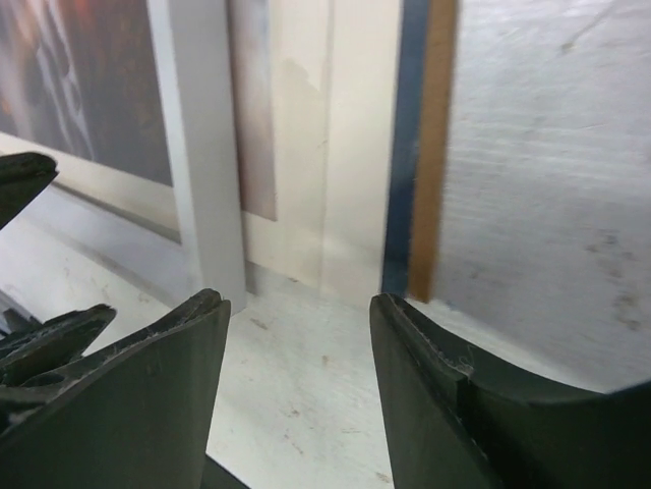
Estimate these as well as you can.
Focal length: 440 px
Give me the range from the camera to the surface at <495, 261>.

Somewhere near 140mm.

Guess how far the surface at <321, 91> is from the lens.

152mm from the camera.

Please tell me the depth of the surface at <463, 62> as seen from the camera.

It's about 123mm away.

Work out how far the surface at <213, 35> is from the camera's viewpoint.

Close to 158mm.

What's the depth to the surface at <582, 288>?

Approximately 128mm.

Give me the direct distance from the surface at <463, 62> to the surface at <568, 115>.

Just about 31mm.

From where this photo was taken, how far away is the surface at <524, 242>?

That's 132mm.

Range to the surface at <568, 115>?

The surface at <568, 115> sits about 113mm away.

